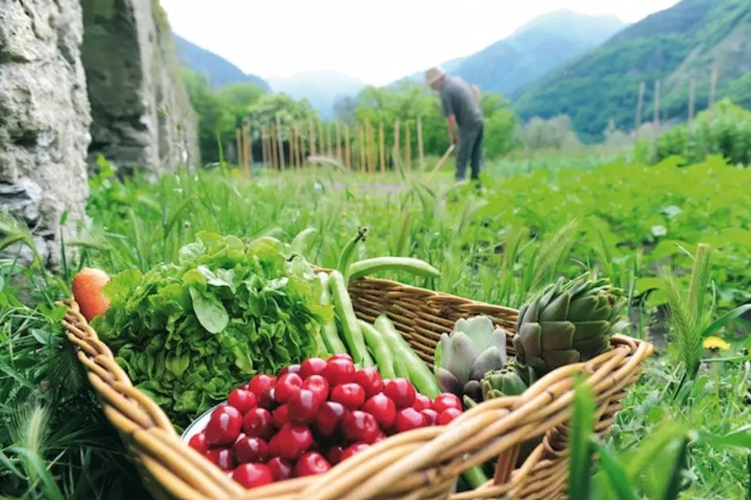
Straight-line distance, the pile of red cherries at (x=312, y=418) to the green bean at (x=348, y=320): 24.3 cm.
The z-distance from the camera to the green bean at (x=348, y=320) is 80.0 cm.
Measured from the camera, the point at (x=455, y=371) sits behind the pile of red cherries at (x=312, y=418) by 13.8 cm.
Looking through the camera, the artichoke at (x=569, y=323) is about 62.1 cm away.
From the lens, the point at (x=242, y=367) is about 68.2 cm away.
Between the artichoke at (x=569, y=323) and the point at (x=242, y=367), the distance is 26.6 cm.
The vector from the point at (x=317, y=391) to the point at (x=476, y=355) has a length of 17.9 cm.
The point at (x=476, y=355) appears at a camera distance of 69.3 cm.
